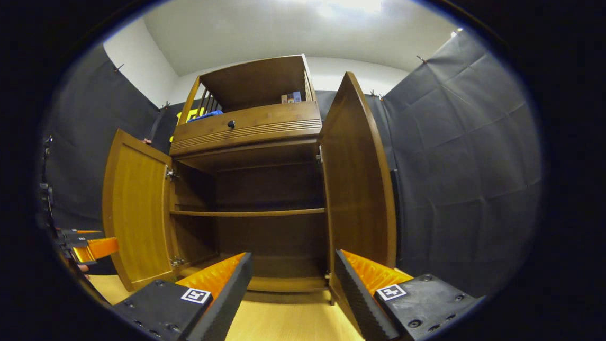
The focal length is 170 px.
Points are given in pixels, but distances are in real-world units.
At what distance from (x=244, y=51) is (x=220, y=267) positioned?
290.9cm

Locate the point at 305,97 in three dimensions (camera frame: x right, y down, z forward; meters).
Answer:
(0.020, -0.516, 0.964)

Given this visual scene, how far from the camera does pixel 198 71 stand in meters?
1.903

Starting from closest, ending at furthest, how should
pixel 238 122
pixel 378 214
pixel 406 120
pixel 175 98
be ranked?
pixel 378 214 → pixel 238 122 → pixel 406 120 → pixel 175 98

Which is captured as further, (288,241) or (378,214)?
(288,241)

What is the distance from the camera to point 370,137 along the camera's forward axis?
20.0 cm

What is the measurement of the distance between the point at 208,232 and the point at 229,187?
275 millimetres

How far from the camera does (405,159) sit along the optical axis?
1078 millimetres

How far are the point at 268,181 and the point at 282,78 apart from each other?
2.258 ft

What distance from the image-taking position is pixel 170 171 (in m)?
0.476

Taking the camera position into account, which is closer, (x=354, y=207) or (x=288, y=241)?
(x=354, y=207)

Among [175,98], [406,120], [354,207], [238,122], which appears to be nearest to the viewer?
[354,207]

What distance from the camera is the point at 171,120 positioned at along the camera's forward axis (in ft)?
3.293

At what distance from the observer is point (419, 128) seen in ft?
3.122

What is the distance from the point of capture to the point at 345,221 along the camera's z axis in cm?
31.1

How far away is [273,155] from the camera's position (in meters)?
0.612

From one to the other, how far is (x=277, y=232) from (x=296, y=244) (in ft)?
0.378

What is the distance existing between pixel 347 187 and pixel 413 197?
3.141 feet

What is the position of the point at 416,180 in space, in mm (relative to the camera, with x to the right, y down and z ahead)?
(770, 65, 958)

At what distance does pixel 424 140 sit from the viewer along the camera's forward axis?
0.910 m

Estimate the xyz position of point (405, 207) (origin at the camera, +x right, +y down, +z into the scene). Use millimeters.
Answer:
(726, 285, 1008)

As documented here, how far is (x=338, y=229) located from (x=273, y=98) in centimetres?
101.7

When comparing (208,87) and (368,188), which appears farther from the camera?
(208,87)
